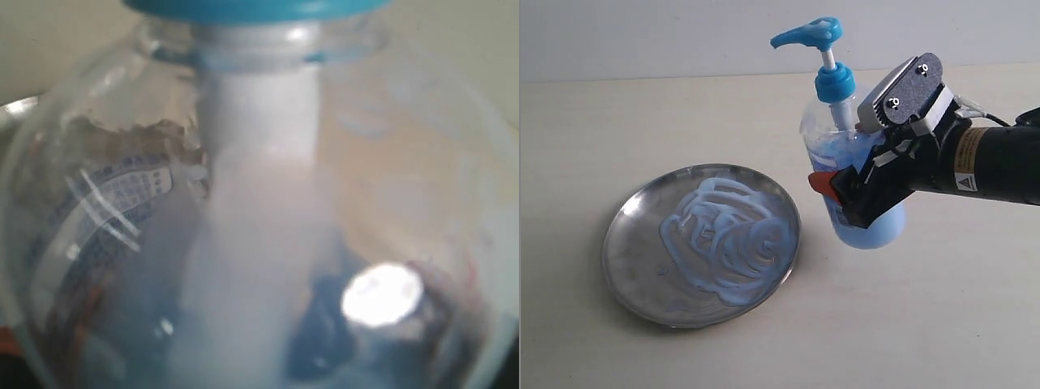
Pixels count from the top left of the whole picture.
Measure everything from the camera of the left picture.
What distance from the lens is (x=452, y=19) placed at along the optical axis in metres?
0.438

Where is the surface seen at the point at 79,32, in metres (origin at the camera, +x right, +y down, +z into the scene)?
(-0.203, -0.168, 0.460)

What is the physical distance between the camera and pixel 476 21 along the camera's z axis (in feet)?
1.380

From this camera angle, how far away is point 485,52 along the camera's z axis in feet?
1.402

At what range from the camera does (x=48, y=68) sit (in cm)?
41.1

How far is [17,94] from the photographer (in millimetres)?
378

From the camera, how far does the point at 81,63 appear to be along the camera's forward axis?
398 millimetres

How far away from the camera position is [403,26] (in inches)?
18.87

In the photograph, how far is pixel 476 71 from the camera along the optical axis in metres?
0.444

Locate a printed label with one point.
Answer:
(121, 194)

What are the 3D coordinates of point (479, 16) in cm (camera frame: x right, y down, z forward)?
(22.8, -16.7, 41.5)
